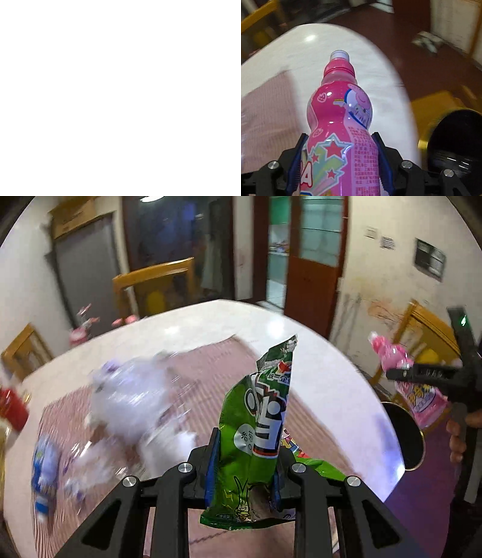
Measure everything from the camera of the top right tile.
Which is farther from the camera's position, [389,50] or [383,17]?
[383,17]

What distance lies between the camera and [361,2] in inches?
95.29

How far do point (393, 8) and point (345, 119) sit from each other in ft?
7.29

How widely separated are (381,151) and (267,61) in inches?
22.53

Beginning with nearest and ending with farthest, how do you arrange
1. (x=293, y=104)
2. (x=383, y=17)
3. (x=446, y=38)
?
(x=293, y=104) < (x=446, y=38) < (x=383, y=17)

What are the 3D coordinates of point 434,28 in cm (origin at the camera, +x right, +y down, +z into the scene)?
(85.7, -77.9, 141.1)

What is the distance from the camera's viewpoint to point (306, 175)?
0.239 ft

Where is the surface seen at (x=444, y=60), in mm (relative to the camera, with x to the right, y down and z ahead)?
(832, -368, 1273)

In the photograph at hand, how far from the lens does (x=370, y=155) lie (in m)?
0.09

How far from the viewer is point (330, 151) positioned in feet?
0.25

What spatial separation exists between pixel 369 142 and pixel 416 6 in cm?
185.7

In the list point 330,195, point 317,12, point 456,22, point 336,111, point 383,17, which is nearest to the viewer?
point 330,195

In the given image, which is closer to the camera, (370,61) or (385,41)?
(370,61)

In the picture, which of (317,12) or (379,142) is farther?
(317,12)

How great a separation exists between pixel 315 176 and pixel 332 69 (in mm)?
90

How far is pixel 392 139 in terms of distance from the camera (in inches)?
8.84

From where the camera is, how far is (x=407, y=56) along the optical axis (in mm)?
1404

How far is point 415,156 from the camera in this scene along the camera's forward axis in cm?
20.2

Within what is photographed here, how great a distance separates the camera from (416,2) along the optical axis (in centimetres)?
137.7

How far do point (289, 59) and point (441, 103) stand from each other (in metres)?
0.65

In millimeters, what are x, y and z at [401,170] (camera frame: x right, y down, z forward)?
(24, 41, 76)

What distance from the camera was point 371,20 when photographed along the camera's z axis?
2015 millimetres

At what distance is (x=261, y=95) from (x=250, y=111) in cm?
6.2
